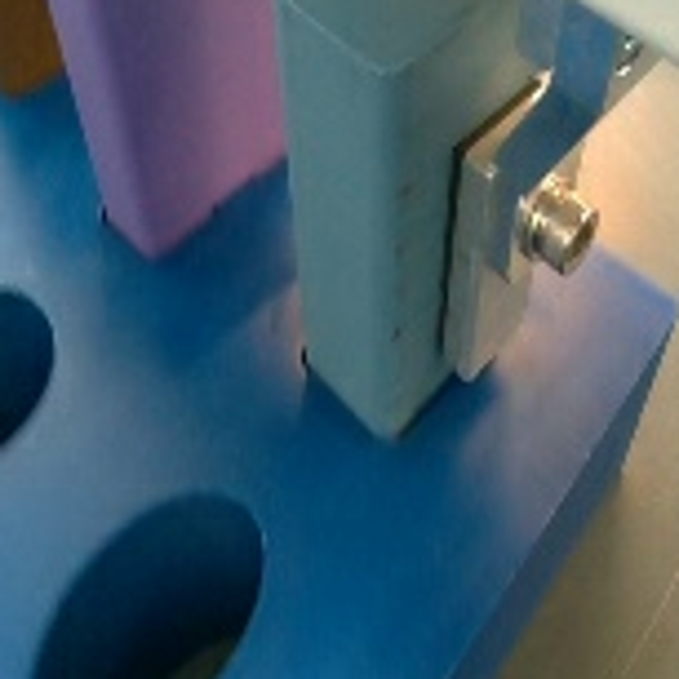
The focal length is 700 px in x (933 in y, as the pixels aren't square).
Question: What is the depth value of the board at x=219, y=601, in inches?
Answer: 6.3 in

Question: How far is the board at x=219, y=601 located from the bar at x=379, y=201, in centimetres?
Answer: 8.4 cm

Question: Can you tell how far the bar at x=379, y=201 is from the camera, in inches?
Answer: 4.6 in

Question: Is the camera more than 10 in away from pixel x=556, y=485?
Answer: No

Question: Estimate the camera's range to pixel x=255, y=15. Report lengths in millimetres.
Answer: 168 mm

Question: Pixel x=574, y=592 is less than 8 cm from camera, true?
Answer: No

